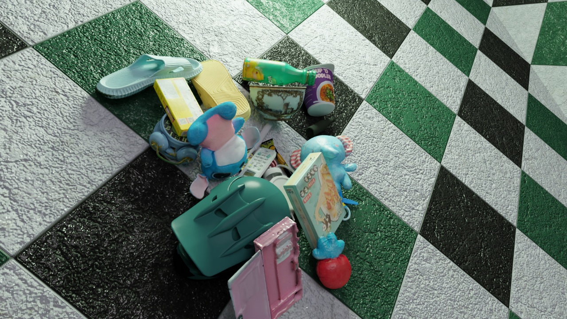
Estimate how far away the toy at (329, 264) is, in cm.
94.9
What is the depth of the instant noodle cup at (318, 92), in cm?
123.9
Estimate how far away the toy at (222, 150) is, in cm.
91.7
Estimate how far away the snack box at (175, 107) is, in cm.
94.7
